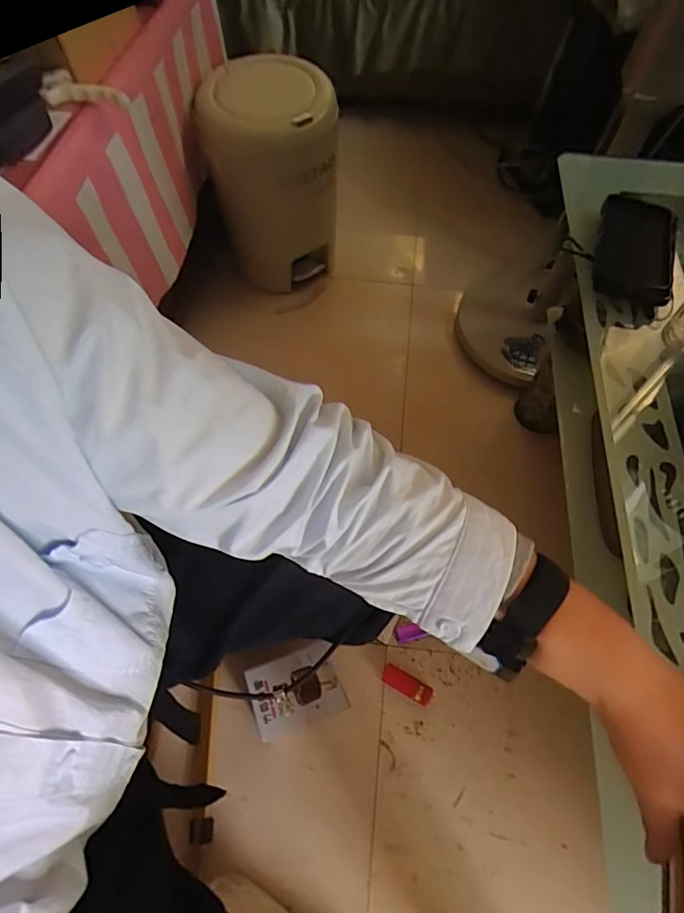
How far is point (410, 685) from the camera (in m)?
0.720
